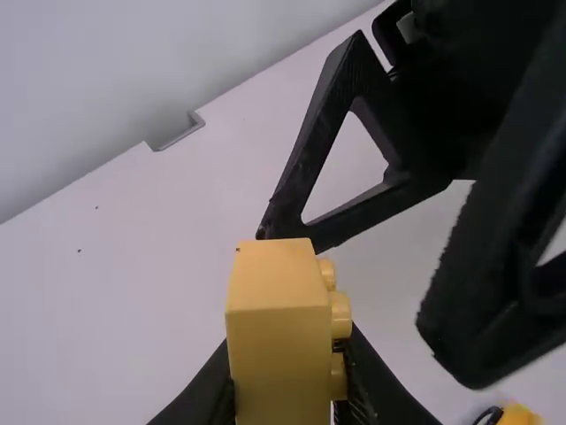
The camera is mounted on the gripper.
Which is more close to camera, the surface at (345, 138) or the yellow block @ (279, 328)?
The yellow block @ (279, 328)
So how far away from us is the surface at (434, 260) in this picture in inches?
Approx. 10.6 inches
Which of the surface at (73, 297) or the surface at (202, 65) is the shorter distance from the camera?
The surface at (73, 297)
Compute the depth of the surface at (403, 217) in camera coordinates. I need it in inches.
Approx. 11.6 inches
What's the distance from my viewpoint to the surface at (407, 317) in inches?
Approx. 9.8 inches
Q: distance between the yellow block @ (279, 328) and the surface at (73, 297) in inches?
Approx. 11.6 inches
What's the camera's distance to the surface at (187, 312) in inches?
Approx. 10.6 inches
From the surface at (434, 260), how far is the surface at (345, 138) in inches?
Approx. 6.0 inches
